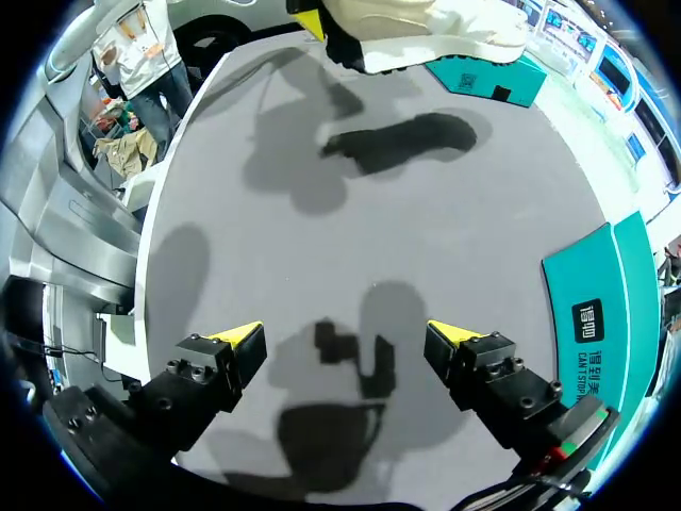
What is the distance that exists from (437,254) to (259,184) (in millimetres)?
260

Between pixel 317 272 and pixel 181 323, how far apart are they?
20.6cm

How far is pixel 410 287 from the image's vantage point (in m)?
0.243

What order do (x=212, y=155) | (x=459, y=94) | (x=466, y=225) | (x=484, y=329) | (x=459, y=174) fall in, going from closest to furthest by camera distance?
(x=484, y=329), (x=466, y=225), (x=459, y=174), (x=212, y=155), (x=459, y=94)

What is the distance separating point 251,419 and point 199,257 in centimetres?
22.5

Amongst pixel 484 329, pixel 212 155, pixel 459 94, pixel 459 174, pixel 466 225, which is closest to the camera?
pixel 484 329

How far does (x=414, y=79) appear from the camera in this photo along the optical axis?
0.402 metres

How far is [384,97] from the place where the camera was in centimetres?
37.0

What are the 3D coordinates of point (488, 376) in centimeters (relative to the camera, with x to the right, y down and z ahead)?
(4.7, 4.3, 5.3)

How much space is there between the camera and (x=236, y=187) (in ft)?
0.993

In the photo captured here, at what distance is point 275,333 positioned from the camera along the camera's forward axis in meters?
0.230

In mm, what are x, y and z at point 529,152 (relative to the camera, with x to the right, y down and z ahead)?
(380, -189, 319)

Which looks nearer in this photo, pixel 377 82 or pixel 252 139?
pixel 252 139

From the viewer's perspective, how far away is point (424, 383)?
0.665 ft

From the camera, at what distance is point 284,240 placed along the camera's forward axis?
26.9 centimetres

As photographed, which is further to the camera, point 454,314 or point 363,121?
point 363,121

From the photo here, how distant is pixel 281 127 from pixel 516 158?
439 mm

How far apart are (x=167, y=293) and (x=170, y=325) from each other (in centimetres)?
4.7

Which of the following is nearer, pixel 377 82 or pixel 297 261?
pixel 297 261

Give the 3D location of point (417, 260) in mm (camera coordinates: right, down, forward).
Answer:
(85, 18, 254)

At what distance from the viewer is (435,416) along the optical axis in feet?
0.609

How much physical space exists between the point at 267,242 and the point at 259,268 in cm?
3.5

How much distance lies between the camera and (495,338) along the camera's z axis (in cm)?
6.9
